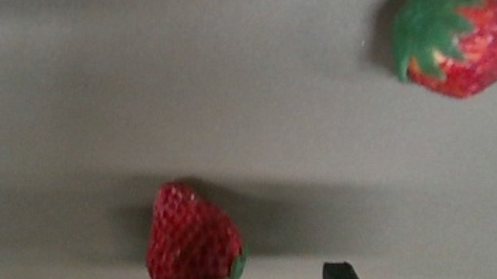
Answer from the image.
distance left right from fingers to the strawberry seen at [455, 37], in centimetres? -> right 7.3 cm
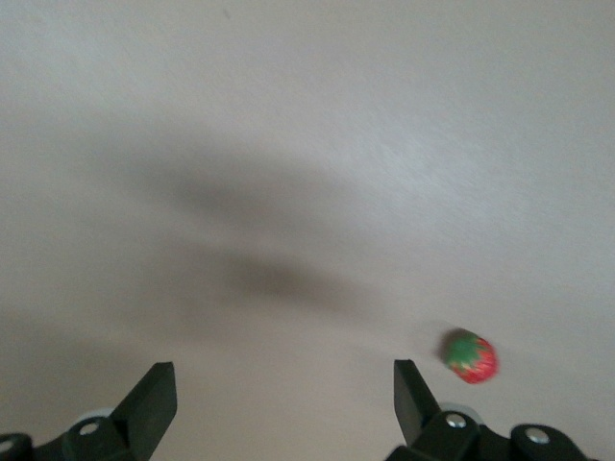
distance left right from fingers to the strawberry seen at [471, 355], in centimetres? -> right 11.6 cm
